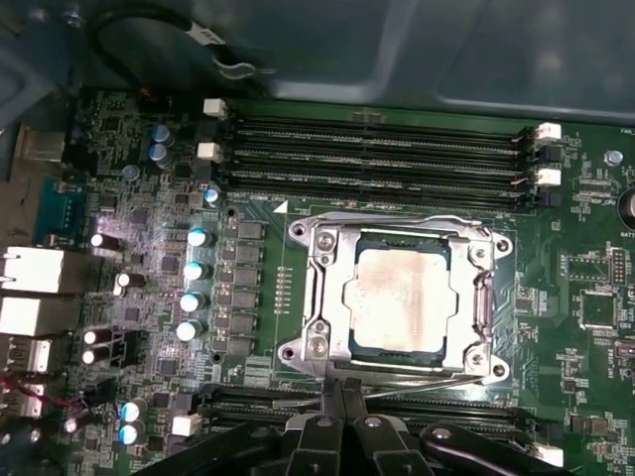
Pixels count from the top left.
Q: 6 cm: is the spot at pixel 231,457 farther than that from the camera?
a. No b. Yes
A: b
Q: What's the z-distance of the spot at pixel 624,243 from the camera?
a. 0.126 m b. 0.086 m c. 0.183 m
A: c
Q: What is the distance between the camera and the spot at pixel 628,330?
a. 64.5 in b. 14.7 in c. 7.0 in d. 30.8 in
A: c
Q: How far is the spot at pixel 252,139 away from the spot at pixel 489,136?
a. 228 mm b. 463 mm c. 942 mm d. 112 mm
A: d
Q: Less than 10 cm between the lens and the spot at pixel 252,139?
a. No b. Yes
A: a
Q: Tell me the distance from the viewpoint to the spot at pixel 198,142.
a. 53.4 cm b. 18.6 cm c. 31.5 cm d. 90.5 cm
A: b
